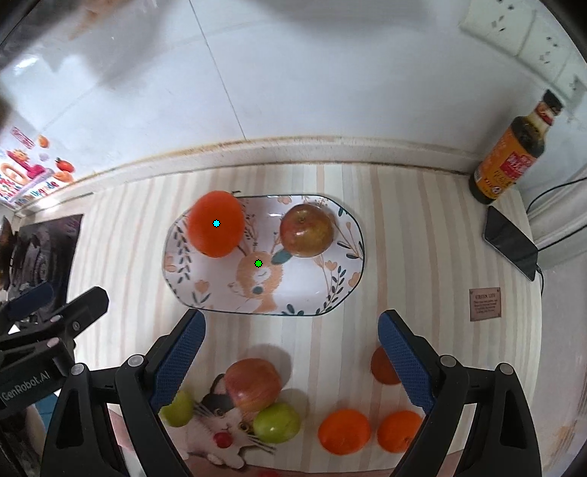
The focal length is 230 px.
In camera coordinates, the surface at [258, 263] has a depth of 31.0 cm.
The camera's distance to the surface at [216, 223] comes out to 26.0 cm.
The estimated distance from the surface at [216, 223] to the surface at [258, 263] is 8.3 cm.
